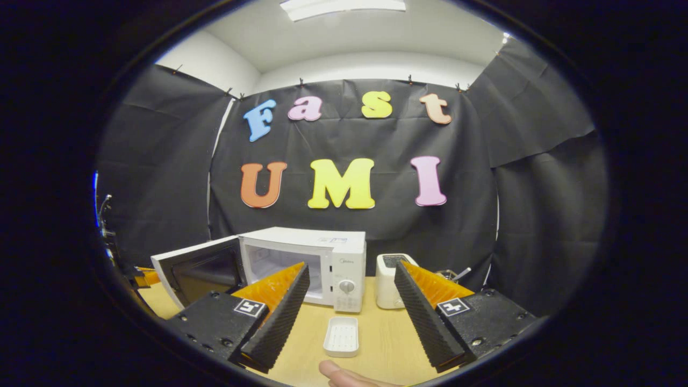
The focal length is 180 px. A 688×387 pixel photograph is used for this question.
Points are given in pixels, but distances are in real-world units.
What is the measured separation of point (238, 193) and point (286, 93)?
89.7 centimetres

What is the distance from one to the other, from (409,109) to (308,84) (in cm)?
81.6

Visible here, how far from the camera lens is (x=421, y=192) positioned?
32.19 inches

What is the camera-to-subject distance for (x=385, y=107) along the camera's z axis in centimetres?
94.4

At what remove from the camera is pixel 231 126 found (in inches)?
36.36

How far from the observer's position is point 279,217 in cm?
93.5

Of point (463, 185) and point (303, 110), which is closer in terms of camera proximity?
point (463, 185)

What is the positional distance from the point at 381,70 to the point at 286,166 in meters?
1.205

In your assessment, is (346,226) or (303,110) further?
(303,110)

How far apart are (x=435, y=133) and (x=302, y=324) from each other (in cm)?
115.8

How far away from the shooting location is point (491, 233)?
0.685 meters

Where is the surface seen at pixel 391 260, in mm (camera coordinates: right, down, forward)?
(161, 251, 556)

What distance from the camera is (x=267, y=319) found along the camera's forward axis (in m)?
0.060

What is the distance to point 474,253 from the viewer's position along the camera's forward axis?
0.701 metres

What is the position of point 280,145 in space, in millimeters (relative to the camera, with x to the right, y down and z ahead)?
(-408, -373, 983)

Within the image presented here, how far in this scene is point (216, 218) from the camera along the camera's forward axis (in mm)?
851

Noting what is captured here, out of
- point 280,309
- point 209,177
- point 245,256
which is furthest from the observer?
point 209,177

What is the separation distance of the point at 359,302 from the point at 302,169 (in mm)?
825

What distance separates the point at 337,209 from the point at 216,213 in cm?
77.0

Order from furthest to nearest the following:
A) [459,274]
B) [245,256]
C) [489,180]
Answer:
[489,180] > [245,256] > [459,274]

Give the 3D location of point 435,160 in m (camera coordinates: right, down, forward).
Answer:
(0.486, -0.229, 0.822)

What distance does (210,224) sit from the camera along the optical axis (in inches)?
32.88
